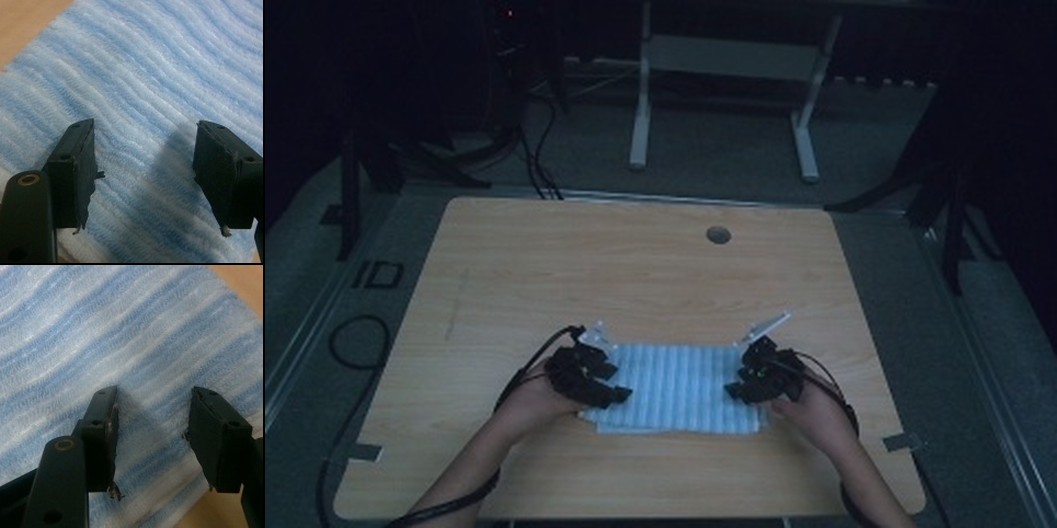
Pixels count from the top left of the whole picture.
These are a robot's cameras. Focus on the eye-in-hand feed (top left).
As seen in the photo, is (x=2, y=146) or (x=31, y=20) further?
(x=31, y=20)

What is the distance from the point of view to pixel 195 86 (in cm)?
14.2

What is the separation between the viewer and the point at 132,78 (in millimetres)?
129

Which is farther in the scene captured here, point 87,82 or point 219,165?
point 87,82

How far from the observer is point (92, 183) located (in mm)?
93

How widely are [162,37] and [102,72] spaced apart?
4.8 cm

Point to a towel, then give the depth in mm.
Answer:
(175, 70), 142 mm

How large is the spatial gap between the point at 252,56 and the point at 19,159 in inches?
6.29

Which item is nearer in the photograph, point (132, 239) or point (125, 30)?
point (132, 239)

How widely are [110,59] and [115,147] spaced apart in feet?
0.170

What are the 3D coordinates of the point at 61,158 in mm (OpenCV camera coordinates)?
(-22, 8, 74)

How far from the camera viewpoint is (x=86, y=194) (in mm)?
83

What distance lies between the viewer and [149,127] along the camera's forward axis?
0.119m

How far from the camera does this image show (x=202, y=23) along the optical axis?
6.44 inches

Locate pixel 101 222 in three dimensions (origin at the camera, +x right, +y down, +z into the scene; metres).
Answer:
(-0.012, 0.037, 0.095)

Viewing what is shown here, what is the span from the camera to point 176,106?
0.428 ft

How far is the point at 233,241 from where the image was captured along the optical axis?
3.93 inches
